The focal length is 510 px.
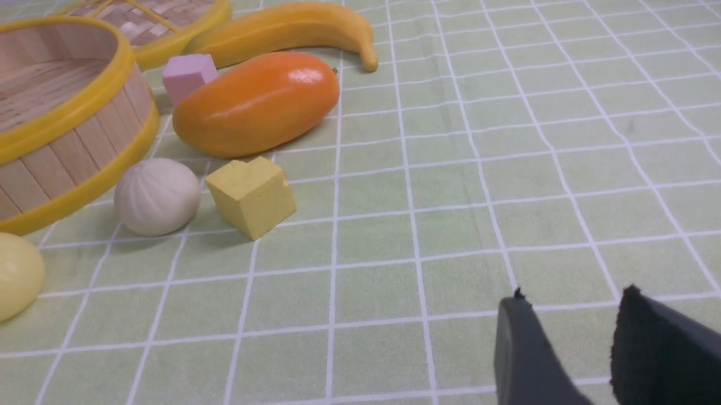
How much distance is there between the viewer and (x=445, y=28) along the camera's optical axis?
0.485m

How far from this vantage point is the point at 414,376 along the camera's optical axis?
235 millimetres

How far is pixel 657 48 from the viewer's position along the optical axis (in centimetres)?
41.5

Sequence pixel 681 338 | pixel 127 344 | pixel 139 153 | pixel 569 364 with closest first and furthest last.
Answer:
pixel 681 338
pixel 569 364
pixel 127 344
pixel 139 153

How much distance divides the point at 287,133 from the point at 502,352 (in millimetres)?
295

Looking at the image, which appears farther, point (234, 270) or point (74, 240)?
point (74, 240)

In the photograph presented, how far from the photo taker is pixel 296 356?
0.820 feet

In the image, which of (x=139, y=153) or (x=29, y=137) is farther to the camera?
(x=139, y=153)

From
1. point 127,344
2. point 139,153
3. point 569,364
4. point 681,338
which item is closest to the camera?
point 681,338

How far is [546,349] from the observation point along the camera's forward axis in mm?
92

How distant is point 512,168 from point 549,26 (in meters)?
0.203

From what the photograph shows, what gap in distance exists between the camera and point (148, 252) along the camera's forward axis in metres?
0.314

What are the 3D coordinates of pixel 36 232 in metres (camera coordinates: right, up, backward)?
(-0.222, -0.013, -0.340)

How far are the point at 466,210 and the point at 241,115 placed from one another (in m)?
0.164

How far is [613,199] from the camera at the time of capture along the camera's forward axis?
30.1 cm

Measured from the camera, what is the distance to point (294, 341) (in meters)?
0.257

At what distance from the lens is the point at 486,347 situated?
0.793 ft

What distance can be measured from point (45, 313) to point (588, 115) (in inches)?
14.43

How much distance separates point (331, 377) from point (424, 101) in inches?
9.36

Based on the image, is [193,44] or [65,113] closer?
[65,113]

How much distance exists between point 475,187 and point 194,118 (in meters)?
0.195

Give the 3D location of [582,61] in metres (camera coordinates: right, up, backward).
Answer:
(0.170, 0.122, -0.414)

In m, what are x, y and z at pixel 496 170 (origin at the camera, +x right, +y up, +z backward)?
(0.081, 0.027, -0.332)
